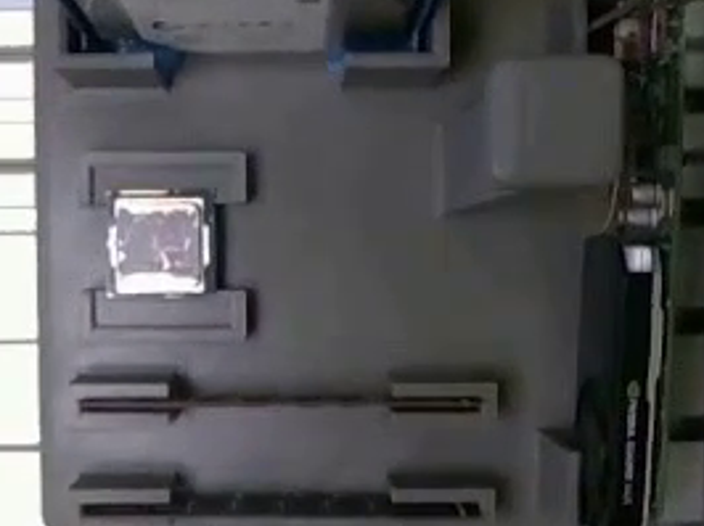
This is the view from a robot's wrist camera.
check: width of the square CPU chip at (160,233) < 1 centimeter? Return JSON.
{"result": false}
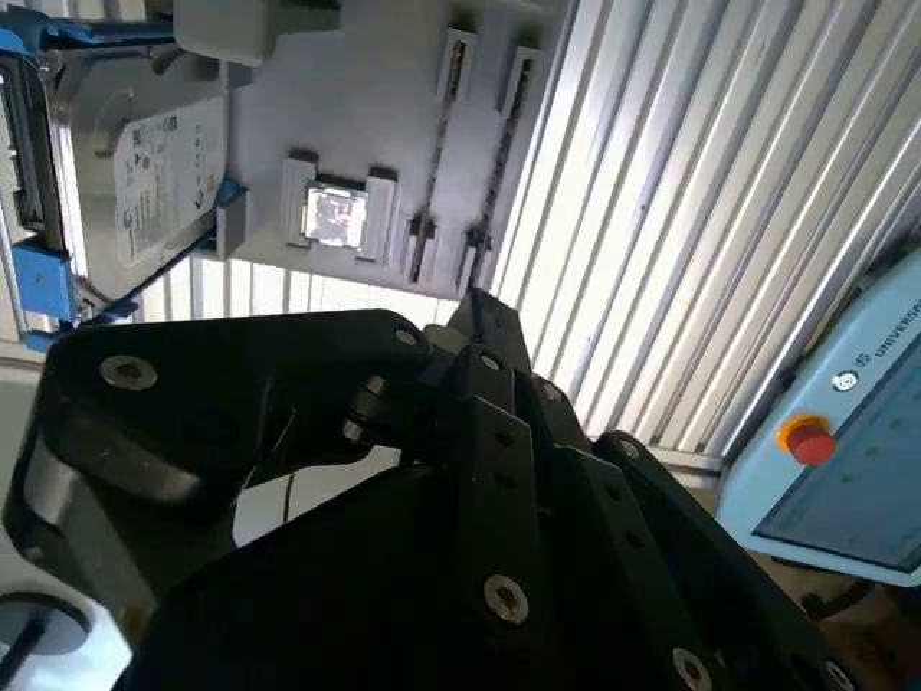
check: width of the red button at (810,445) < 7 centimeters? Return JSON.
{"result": true}
